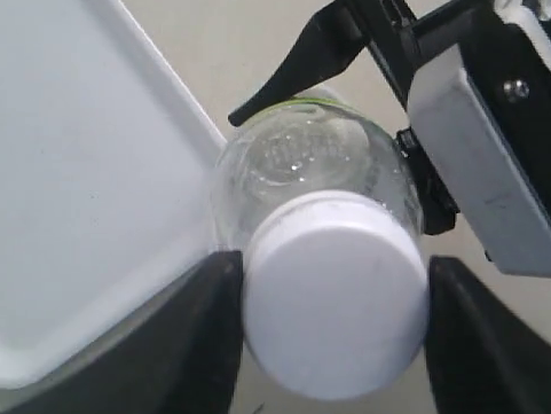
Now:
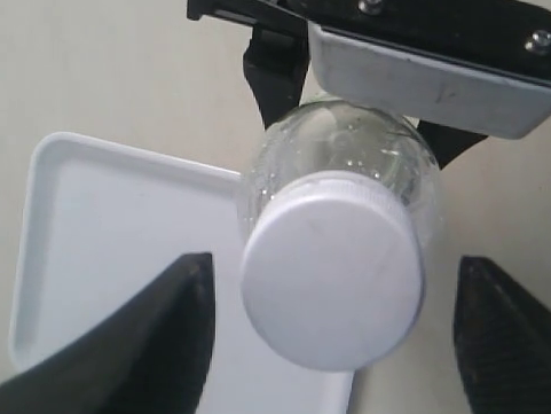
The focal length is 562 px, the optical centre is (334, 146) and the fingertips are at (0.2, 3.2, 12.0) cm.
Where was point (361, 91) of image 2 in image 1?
[437, 144]
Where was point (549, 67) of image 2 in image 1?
out of view
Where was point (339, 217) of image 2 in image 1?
[382, 257]
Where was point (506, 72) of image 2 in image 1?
out of view
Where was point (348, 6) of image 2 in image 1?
[498, 78]
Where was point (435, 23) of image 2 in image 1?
[537, 146]
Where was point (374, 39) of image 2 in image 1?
[494, 120]
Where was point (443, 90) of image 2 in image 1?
[501, 198]
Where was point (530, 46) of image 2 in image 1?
out of view
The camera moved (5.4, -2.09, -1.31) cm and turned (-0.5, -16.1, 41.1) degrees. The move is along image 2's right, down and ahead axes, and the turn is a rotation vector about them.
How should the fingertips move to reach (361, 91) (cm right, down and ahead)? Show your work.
Same point in image 1: (437, 144)
Lens distortion: small
Without the rotation = (437, 144) rotated by (0.5, 16.1, -41.1) degrees = (567, 8)
Parallax in x = 567 - 361 = 206 px
Pixels from centre = 567 - 334 = 233 px
Depth = (focal length × move right - pixels from centre × move ahead) / parallax = (562 × 5.4 - 233 × (-1.31)) / 206 = (3034.8 - (-305.23)) / 206 = 3340.03 / 206 = 16.2 cm
Right of the camera = (x - centre x) × depth / focal length = (361 - 334) × 16.2 / 562 = 0.8 cm
Down from the camera = (y - centre y) × depth / focal length = (91 - 146) × 16.2 / 562 = -1.6 cm
From the fingertips = (right, down, depth) - fingertips = (0.8, -1.6, 16.2) - (0.2, 3.2, 12.0) = (0.6, -4.8, 4.2) cm
Between the fingers? no
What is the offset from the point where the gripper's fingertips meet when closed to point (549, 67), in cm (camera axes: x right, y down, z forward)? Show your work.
Same point in image 1: out of view, so can't triangulate
Depth ≈ 14.9 cm
Right of the camera = (x - centre x) × depth / focal length = (549 - 334) × 14.9 / 562 = 5.7 cm
Down from the camera = (y - centre y) × depth / focal length = (67 - 146) × 14.9 / 562 = -2.1 cm
From the fingertips = (right, down, depth) - fingertips = (5.7, -2.1, 14.9) - (0.2, 3.2, 12.0) = (5.5, -5.3, 2.9) cm
Between the fingers? no
